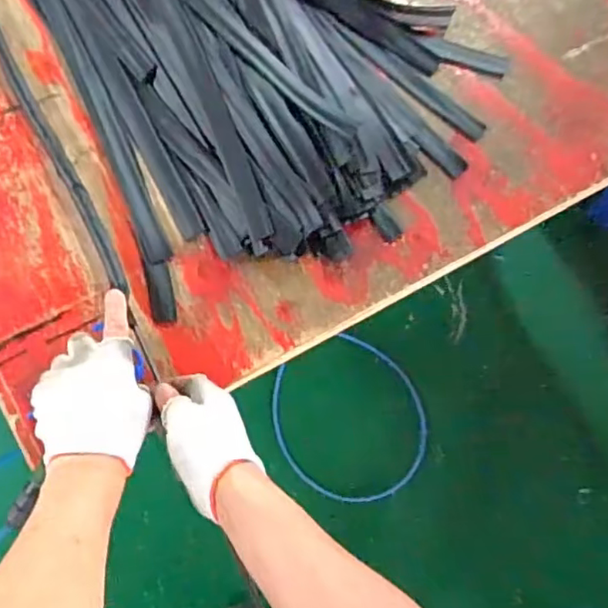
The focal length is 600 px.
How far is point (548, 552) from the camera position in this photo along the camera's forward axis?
4.506ft

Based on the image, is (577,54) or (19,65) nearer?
(19,65)

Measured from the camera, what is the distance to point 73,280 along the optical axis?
605mm

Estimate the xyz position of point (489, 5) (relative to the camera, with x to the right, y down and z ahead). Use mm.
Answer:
(208, -337, 742)

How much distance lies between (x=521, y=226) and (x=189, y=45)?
401 millimetres

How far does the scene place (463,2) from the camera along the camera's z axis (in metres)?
0.74

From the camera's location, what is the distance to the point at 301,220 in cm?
61.1

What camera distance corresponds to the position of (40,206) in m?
0.62

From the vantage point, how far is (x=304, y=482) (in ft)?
4.23

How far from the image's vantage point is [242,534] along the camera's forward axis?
450 millimetres

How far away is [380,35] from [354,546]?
130.2 cm

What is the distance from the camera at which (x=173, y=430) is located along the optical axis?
0.50 metres

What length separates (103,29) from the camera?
677mm

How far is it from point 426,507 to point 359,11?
117.9 centimetres

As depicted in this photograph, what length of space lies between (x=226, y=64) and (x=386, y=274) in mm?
275

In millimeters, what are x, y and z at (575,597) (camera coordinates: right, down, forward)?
(604, 672, 1340)

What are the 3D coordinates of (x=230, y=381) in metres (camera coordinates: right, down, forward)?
(-0.078, 0.083, 0.596)

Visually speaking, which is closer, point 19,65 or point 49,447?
point 49,447

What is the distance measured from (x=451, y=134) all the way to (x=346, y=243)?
7.25 inches

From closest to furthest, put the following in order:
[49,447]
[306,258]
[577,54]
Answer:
[49,447], [306,258], [577,54]

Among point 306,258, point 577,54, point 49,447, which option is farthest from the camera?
point 577,54

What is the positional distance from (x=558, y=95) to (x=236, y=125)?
0.37 meters
